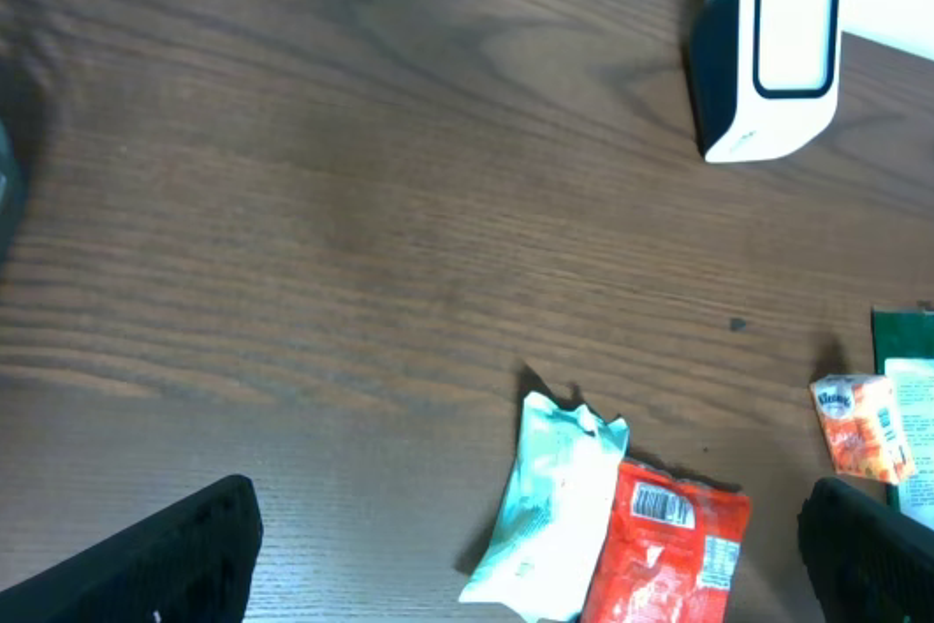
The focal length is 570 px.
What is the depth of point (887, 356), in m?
0.467
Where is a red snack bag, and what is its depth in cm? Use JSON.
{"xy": [679, 520], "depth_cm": 36.5}
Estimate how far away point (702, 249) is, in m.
0.432
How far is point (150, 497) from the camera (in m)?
0.303
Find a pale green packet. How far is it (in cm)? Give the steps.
Pixel: (533, 571)
Opposite edges: (506, 498), (606, 530)
Size in the image = √((606 - 506)² + (530 - 498)²) = 105 px
Real size ≈ 6.7 cm
Distance from the camera = focal length × real size / size in the image = 570 × 6.7 / 105 = 36.4 cm
